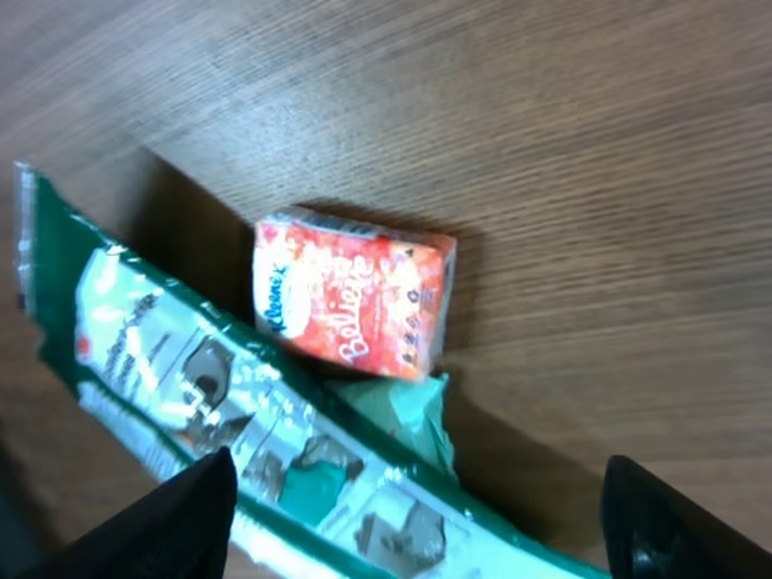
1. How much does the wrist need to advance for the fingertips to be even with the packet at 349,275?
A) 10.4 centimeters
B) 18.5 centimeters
A) 10.4 centimeters
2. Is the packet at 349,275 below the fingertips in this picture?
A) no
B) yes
A) no
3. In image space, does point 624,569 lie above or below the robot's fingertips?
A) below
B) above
A) below
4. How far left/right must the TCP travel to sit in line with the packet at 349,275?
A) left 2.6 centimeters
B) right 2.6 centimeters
A) left 2.6 centimeters
